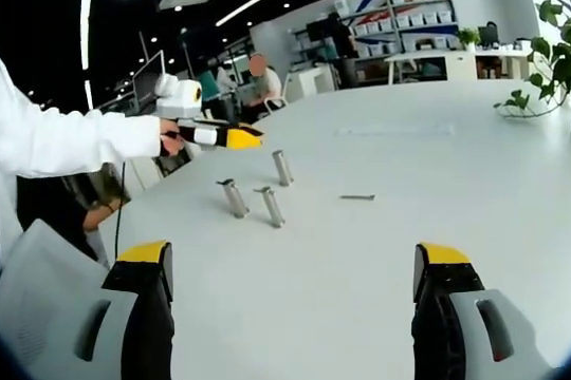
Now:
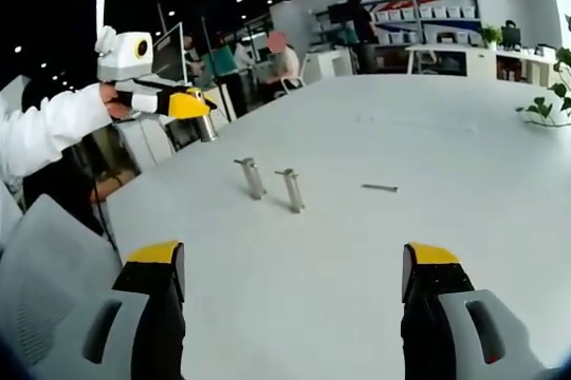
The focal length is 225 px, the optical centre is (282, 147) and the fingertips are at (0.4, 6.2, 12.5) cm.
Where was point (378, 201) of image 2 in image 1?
[358, 210]
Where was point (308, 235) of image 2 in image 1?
[289, 249]
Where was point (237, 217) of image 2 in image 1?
[221, 236]
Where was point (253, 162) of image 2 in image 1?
[233, 182]
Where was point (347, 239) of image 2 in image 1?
[328, 249]
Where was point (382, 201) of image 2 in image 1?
[362, 210]
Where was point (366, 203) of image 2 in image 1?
[346, 214]
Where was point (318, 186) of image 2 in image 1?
[299, 201]
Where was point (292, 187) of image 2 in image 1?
[271, 203]
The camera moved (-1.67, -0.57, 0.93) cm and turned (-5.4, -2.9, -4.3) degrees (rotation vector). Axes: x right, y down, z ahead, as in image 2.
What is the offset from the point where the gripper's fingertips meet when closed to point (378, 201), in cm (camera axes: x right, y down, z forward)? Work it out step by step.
Match in image 1: (358, 210)
Lens distortion: too large to triangulate
Estimated depth ≈ 27.3 cm
Right of the camera ≈ 12.6 cm
Down from the camera ≈ 7.2 cm
From the fingertips = (right, down, depth) - fingertips = (12.6, 7.2, 27.3) - (0.4, 6.2, 12.5) = (12.2, 1.0, 14.8) cm
Between the fingers? no
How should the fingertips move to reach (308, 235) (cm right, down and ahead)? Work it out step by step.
Match in image 1: (289, 249)
Lens distortion: too large to triangulate
Estimated depth ≈ 25.3 cm
Right of the camera ≈ 3.1 cm
Down from the camera ≈ 10.7 cm
From the fingertips = (right, down, depth) - fingertips = (3.1, 10.7, 25.3) - (0.4, 6.2, 12.5) = (2.7, 4.5, 12.8) cm
Between the fingers? no
